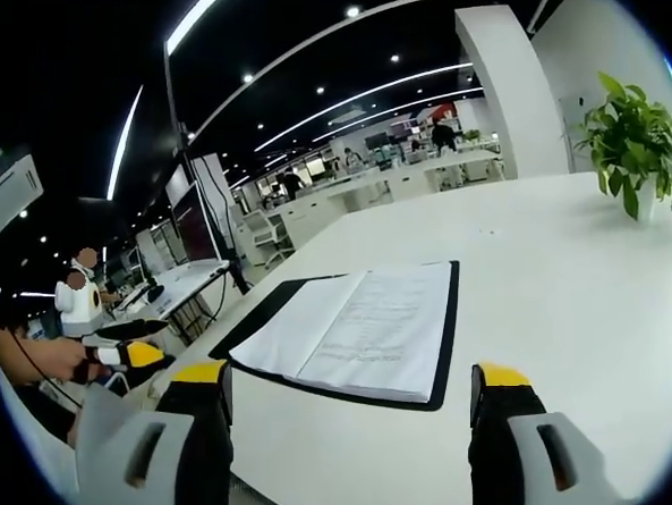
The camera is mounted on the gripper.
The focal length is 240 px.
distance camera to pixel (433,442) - 15.7 centimetres
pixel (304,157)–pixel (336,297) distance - 593.4 centimetres
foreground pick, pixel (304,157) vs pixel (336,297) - pixel (336,297)
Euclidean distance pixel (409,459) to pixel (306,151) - 632.2 centimetres
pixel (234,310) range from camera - 64.5 centimetres
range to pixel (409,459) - 15.0 centimetres
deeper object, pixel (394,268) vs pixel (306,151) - pixel (306,151)
